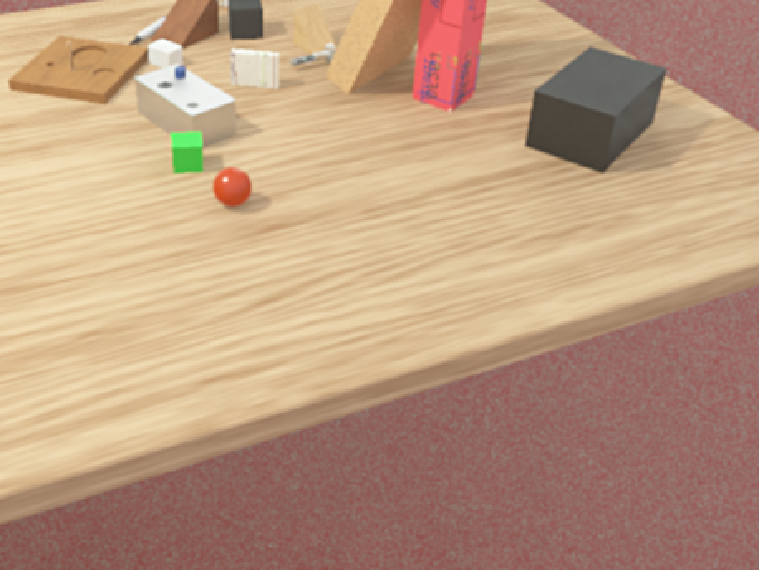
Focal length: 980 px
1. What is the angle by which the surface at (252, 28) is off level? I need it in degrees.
90
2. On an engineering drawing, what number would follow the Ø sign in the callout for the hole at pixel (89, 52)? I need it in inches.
2
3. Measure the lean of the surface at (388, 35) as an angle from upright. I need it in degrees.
22
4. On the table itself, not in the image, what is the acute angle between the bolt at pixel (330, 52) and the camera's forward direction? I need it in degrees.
53
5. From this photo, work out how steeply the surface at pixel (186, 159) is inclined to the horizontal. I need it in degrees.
90
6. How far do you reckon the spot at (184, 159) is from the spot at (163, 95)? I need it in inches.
4
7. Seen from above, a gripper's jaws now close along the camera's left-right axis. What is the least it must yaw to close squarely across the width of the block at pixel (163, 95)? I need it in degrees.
47
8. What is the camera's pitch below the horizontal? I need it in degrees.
38
